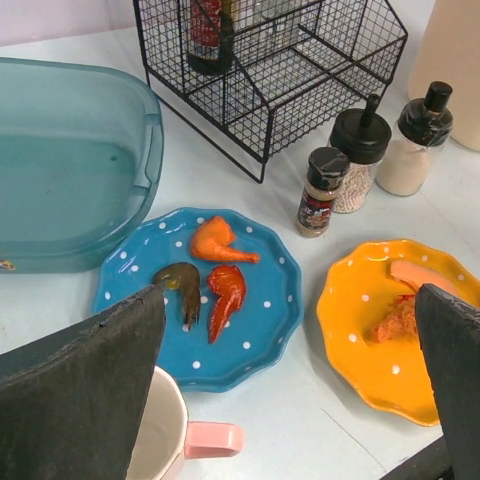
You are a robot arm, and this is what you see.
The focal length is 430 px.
A guess about which side of the bottle near <424, 122> the pink handle is on turned out correct. Which side was guessed, right or left? Answer: left
Which edge of the image, left or right, should be trimmed inward to remove the pink handle while keeping the bottle near <424, 122>? Answer: left
A time-of-flight sensor at the camera times light round trips. Which gives the shorter round trip: the pink-handled mug or the bottle near <424, 122>? Answer: the pink-handled mug
Moving straight at a fixed speed, which of the bottle near <424, 122> or the pink-handled mug would take the camera fewer seconds to touch? Answer: the pink-handled mug
